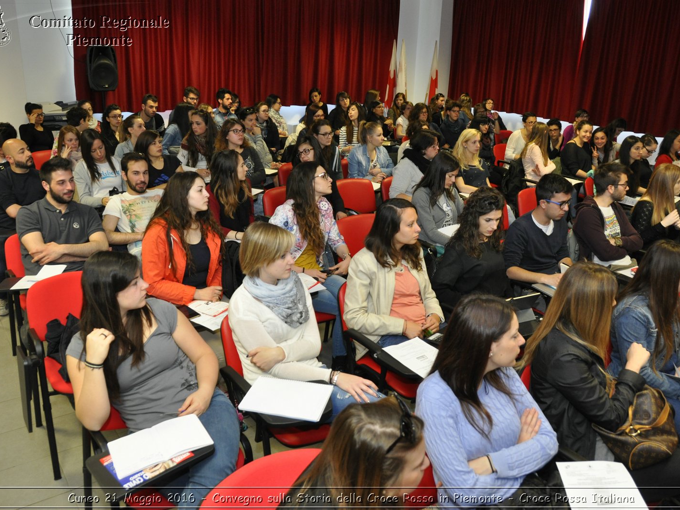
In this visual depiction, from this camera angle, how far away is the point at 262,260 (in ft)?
8.18

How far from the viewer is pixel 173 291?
313 cm

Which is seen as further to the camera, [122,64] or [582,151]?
[122,64]

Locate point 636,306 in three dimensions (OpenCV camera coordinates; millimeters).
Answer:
(1410, 244, 2560)

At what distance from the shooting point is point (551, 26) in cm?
993

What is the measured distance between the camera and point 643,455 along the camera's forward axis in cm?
206

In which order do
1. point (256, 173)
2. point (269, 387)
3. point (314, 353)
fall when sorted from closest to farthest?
1. point (269, 387)
2. point (314, 353)
3. point (256, 173)

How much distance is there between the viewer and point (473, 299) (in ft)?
6.42

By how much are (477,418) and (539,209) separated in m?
2.20

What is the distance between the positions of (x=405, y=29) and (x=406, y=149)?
780cm

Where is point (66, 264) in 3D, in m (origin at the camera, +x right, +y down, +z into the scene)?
(-1.80, 0.06, 3.62)

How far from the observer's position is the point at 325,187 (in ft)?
12.8

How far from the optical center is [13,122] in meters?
7.80

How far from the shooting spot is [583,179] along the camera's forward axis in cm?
682

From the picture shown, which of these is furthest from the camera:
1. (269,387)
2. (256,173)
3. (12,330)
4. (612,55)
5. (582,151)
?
(612,55)

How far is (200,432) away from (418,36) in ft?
38.4

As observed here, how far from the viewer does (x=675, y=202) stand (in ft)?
16.4

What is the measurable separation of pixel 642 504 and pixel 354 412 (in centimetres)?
112

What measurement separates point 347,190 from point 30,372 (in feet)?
11.2

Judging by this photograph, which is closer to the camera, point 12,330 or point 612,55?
point 12,330

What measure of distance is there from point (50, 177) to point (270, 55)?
8.16 m

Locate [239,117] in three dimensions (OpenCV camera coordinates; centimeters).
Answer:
(-129, -177, 703)

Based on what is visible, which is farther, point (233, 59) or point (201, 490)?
point (233, 59)
